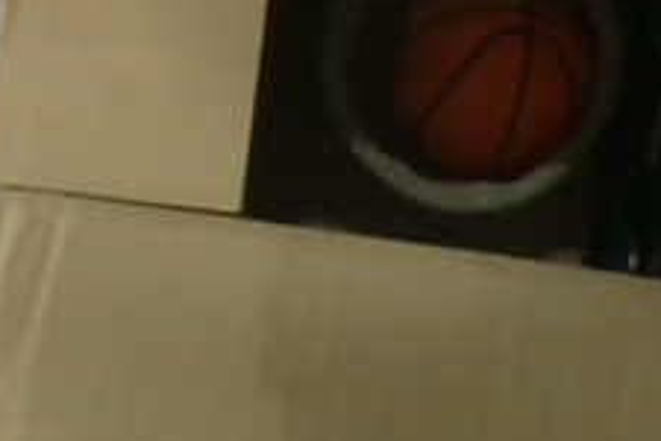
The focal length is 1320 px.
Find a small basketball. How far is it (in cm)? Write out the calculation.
Pixel: (495, 60)
Edges: (392, 76), (594, 76)
Apparent size = 594 - 392 = 202 px
True size ≈ 5.7 cm
Depth = focal length * true size / apparent size = 1320 * 5.7 / 202 = 37.2 cm
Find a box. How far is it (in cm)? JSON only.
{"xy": [189, 345], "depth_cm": 27.0}
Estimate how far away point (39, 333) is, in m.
0.270
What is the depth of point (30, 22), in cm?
27.9
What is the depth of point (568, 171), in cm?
37.4
